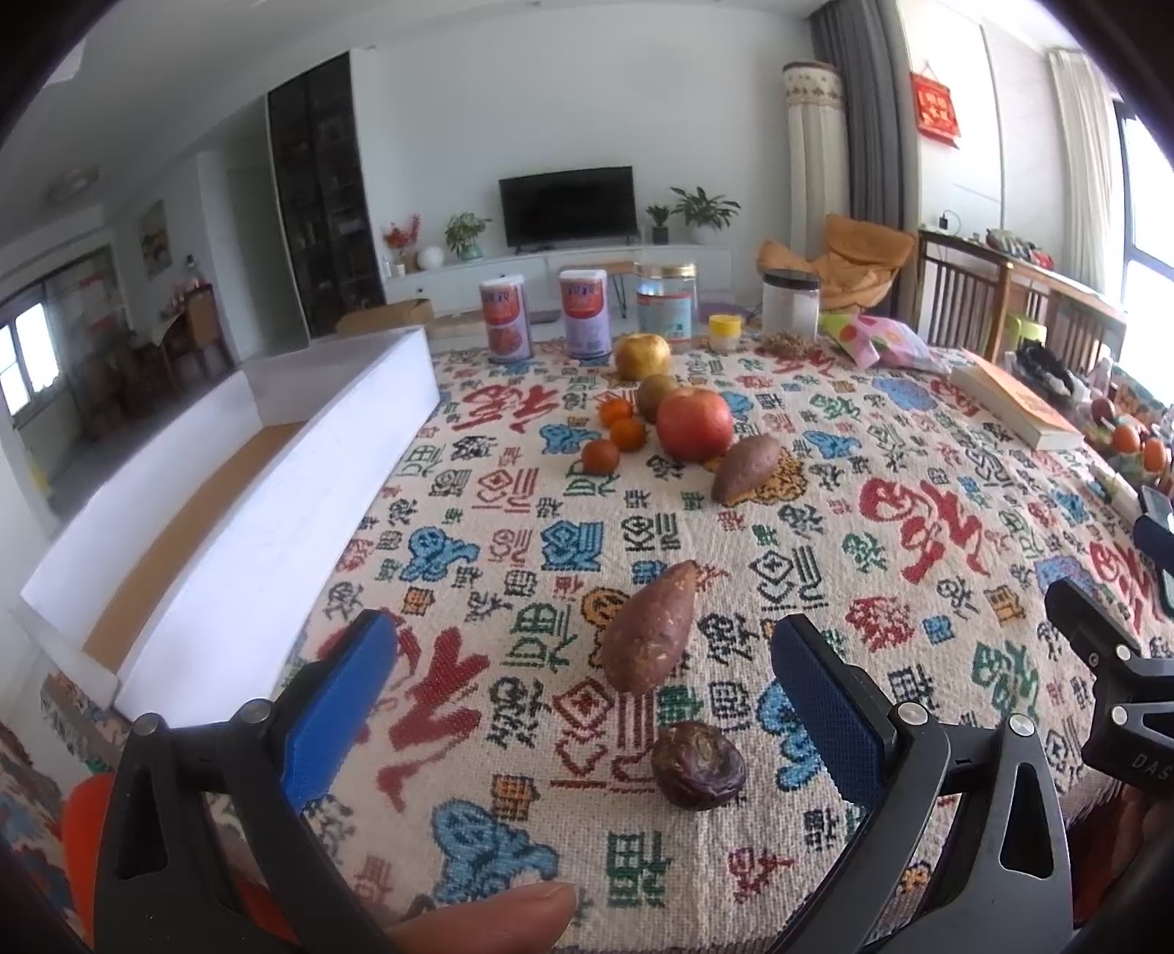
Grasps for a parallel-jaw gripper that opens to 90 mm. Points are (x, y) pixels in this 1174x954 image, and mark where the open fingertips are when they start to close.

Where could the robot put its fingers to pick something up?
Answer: [[696, 482], [792, 467]]

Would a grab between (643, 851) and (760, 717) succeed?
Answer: Yes

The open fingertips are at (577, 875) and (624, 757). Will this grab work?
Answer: No

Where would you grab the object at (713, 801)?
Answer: [[629, 751], [764, 794]]

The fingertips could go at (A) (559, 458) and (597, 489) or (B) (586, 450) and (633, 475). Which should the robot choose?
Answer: B

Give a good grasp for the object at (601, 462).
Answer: [[573, 453], [635, 476]]

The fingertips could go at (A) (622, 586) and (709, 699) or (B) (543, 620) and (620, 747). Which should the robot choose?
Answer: A

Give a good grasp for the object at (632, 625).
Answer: [[600, 602], [726, 664]]

